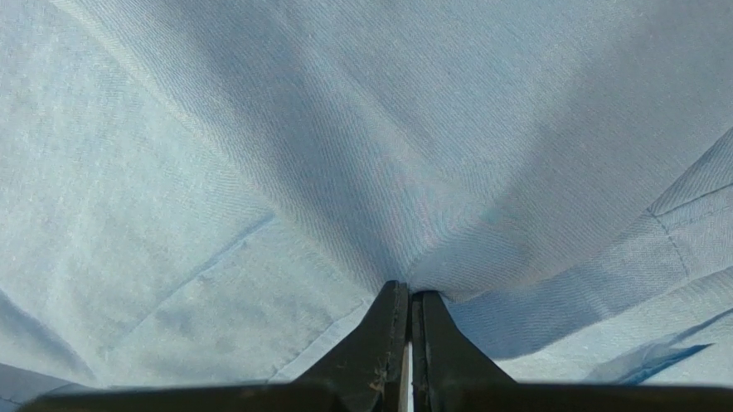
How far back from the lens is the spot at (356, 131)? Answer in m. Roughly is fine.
0.16 metres, roughly.
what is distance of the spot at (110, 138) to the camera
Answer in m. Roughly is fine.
The camera is 0.20 metres from the spot at (110, 138).
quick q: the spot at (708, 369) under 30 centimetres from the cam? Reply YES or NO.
YES
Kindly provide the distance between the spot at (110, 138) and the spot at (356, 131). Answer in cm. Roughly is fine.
approx 10 centimetres
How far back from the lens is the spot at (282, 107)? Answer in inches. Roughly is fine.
That's 6 inches.
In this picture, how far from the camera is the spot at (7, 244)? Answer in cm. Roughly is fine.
23 centimetres from the camera.
